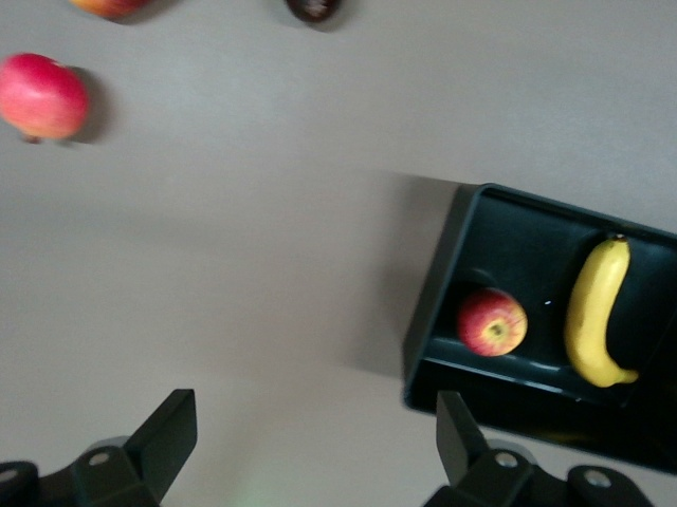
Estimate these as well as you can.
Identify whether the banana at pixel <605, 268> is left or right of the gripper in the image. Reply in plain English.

Right, I think.

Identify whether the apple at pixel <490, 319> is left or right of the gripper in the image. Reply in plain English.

Right, I think.

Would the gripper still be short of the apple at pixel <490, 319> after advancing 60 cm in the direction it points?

no

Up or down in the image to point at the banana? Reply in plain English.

Move the hand up.

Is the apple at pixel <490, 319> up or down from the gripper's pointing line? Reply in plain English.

You'd move down.

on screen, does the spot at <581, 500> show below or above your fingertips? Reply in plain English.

The spot at <581, 500> appears below the fingertips in the image.

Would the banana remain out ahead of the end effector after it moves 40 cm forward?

no

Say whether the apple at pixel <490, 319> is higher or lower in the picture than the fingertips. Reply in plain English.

The apple at pixel <490, 319> is higher in the picture.

